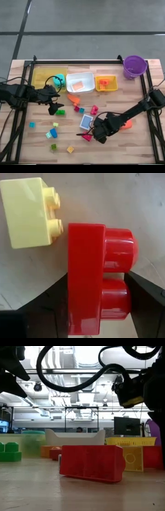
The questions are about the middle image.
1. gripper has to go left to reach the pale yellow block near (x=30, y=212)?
Yes.
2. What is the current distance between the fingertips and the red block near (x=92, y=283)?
Approximately 0.032 metres.
